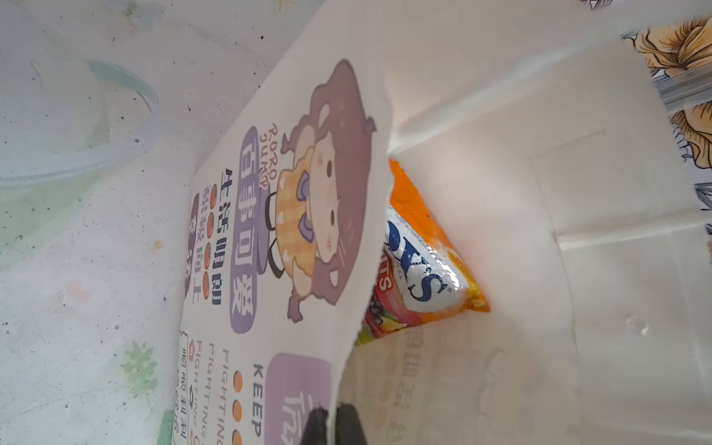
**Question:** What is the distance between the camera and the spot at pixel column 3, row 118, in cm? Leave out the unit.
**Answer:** 25.0

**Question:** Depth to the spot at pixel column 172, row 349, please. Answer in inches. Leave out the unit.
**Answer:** 11.3

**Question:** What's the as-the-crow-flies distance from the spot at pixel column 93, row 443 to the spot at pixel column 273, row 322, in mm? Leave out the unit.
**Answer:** 209

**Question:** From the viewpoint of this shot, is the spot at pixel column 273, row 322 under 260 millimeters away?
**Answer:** yes

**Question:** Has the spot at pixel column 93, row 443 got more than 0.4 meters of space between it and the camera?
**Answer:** no

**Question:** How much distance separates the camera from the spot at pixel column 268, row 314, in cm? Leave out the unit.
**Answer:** 14.7

